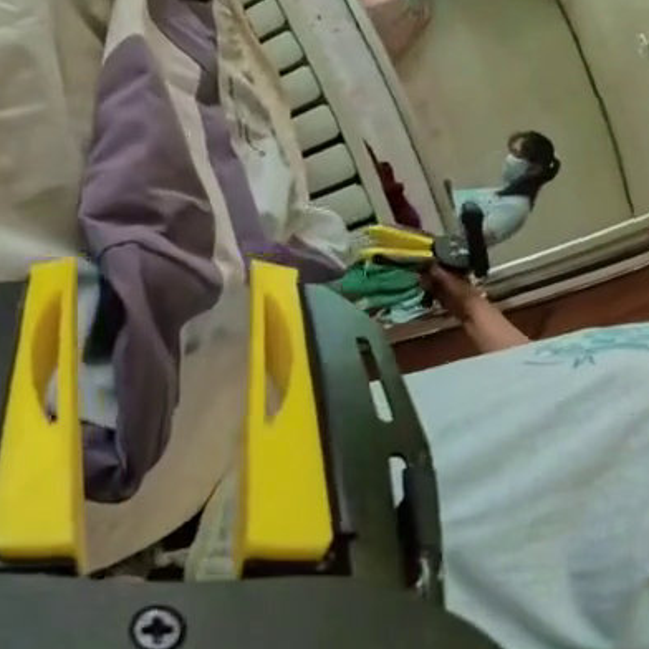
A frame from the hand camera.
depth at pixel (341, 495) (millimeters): 77
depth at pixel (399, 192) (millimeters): 1247
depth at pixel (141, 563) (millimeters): 312
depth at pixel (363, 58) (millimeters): 1214
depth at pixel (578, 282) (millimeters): 1400
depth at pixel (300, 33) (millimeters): 1164
